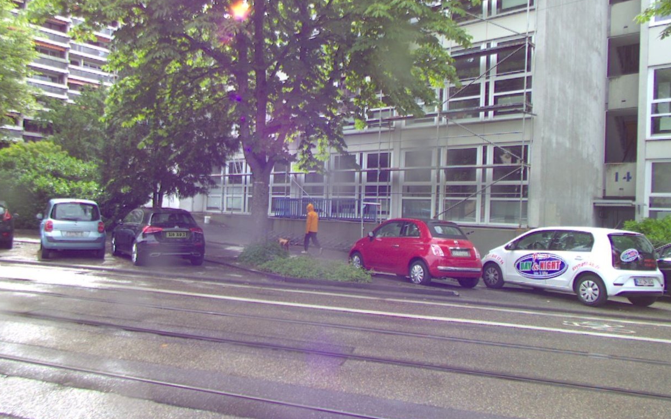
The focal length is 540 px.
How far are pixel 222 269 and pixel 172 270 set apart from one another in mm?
1375

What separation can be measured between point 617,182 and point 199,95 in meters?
18.7

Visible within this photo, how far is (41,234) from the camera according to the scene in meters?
13.2

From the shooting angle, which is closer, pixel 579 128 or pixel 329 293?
pixel 329 293

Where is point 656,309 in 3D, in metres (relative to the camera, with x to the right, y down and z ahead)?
(5.71, 1.74, 10.78)

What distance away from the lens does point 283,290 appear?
406 inches

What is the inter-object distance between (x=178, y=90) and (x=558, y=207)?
14.0 metres

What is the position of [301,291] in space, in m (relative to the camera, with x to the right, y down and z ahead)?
(-0.66, 1.50, 10.48)

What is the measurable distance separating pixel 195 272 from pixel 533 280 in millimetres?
7316

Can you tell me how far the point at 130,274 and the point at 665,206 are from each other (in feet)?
70.8

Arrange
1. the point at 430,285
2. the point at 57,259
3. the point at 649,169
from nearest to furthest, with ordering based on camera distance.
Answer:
the point at 430,285 < the point at 57,259 < the point at 649,169

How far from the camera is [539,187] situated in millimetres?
19720

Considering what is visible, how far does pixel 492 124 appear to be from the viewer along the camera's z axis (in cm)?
2077

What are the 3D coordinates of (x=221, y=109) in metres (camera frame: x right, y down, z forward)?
(-3.90, -3.28, 18.14)

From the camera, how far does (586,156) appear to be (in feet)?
76.8

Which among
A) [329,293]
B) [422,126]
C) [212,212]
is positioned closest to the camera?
[329,293]

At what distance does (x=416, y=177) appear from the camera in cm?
2405

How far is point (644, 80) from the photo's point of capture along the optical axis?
24.5 metres

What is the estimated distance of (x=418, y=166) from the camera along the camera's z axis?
22.0m

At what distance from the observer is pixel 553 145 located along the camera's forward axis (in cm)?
2032

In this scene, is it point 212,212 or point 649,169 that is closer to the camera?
point 649,169

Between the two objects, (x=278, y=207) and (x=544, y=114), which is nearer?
(x=544, y=114)

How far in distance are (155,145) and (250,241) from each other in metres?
6.30
